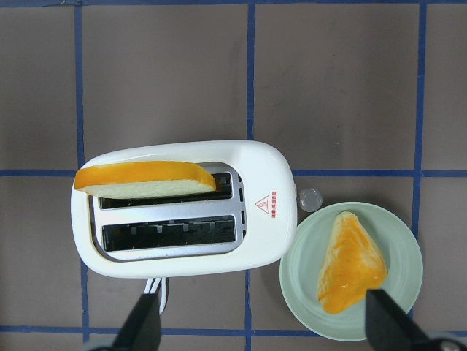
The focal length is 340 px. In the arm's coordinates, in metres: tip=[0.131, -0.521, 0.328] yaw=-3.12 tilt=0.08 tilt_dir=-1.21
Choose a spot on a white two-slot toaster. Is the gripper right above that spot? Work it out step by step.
White two-slot toaster: at (237, 227)
Spot straight below the gripper: (252, 233)
Gap right in the picture ~ -0.015 m
Gap up in the picture ~ 0.005 m
Picture right, in the arm's axes = (cos(yaw), sin(yaw)) = (cos(-3.12), sin(-3.12)) = (-1.000, -0.022)
Picture up, in the arm's axes = (-sin(yaw), cos(yaw)) = (0.022, -1.000)
Move = gap right * picture right + gap up * picture up = -0.015 * (-1.000, -0.022) + 0.005 * (0.022, -1.000) = (0.015, -0.005) m
New position = tip + move = (0.131, -0.521) + (0.015, -0.005) = (0.146, -0.526) m
Distance to move = sqrt(0.015**2 + (-0.005)**2) = 0.016 m
Lined up (within 0.02 m)? 0.016 < 0.02, so yes
